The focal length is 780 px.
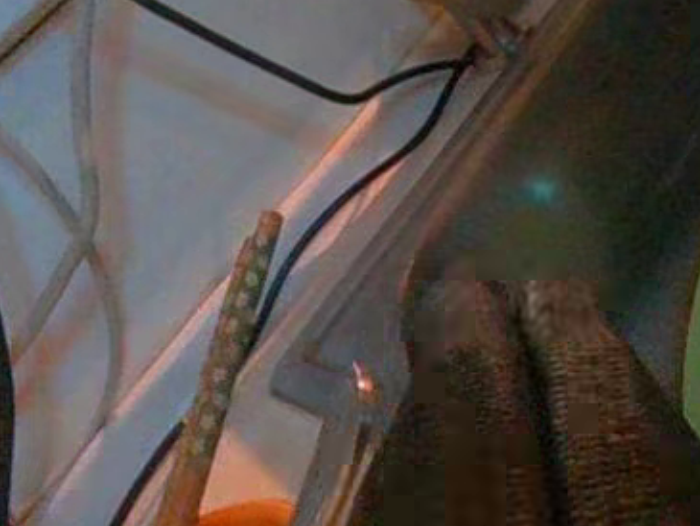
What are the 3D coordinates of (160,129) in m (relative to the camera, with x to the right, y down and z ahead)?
(-0.100, -0.071, 0.433)

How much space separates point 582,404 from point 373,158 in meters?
0.42

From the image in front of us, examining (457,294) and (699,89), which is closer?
(457,294)

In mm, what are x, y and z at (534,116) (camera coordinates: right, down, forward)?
(104, -82, 429)

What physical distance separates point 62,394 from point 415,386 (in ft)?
1.25

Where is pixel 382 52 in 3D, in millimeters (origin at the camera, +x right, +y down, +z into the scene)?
(21, -132, 490)

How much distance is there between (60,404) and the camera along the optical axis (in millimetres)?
420

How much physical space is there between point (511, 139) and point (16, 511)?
316mm

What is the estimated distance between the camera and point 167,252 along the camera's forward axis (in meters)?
0.44

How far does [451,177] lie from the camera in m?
0.42

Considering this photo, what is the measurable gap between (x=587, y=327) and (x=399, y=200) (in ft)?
1.25

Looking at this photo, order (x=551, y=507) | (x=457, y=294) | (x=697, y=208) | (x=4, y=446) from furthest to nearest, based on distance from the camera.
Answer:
(x=697, y=208)
(x=4, y=446)
(x=457, y=294)
(x=551, y=507)

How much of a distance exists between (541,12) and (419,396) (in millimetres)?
477

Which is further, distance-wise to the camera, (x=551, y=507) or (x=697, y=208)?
(x=697, y=208)

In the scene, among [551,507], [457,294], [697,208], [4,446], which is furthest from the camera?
[697,208]

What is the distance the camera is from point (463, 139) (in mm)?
439

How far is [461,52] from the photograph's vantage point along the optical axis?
499mm

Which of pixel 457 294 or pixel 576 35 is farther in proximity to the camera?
pixel 576 35

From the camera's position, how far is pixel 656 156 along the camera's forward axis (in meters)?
0.46

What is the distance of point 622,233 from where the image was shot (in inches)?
17.44

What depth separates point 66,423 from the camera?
16.62 inches

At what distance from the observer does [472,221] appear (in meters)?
0.41

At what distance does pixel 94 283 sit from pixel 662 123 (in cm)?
33.8
